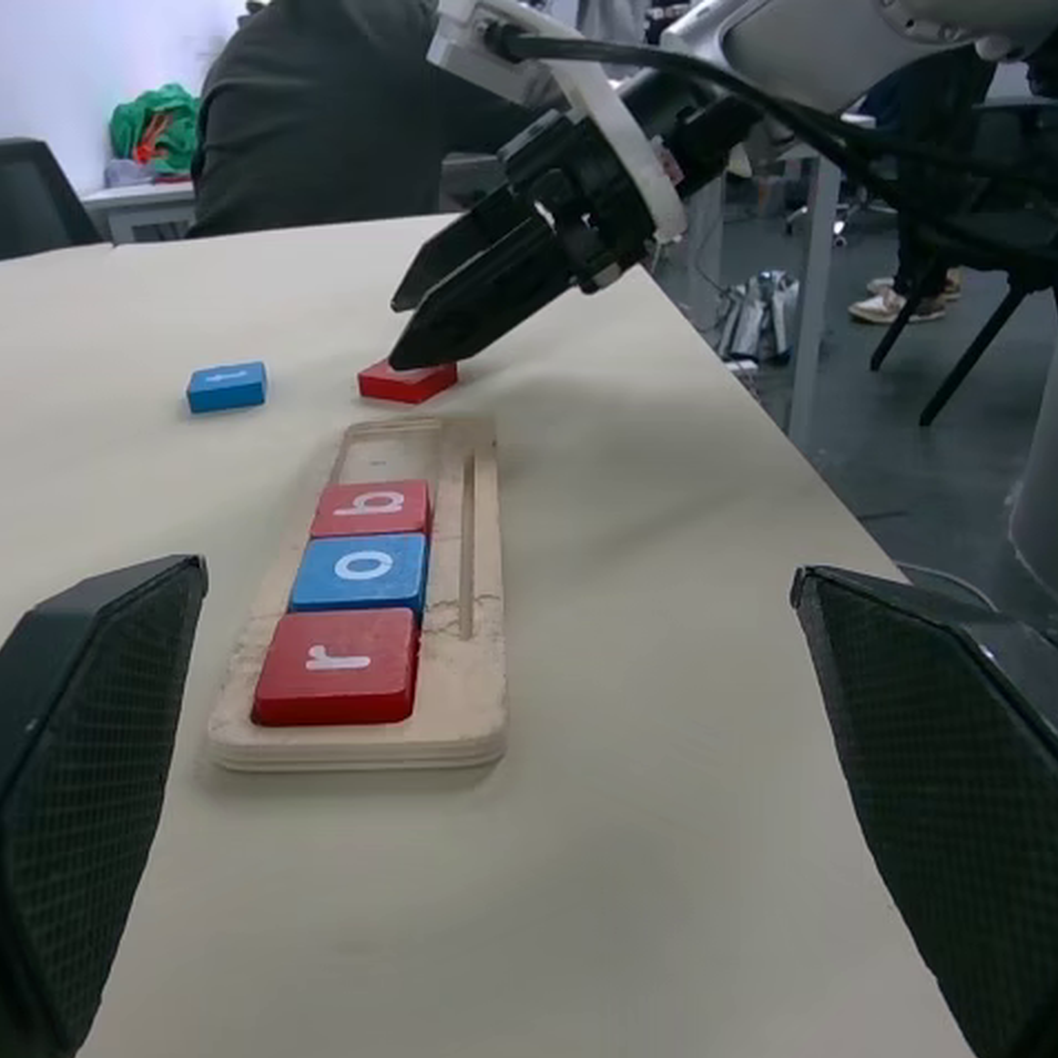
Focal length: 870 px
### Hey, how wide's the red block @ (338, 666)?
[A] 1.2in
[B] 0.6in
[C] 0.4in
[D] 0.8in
A

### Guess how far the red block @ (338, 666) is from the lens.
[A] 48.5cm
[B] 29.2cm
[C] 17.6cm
C

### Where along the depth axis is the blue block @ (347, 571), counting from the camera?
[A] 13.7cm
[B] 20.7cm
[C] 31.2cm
B

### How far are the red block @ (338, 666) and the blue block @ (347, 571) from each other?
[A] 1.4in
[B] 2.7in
A

